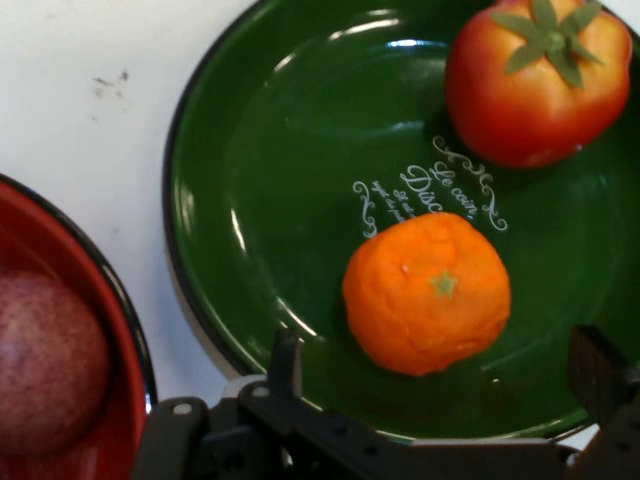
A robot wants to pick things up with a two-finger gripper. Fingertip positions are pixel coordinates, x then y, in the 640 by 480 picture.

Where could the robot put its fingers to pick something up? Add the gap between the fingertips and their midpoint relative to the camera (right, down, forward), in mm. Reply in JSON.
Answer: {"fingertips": [[335, 241], [508, 364]], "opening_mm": 82, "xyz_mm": [39, 24, 240]}

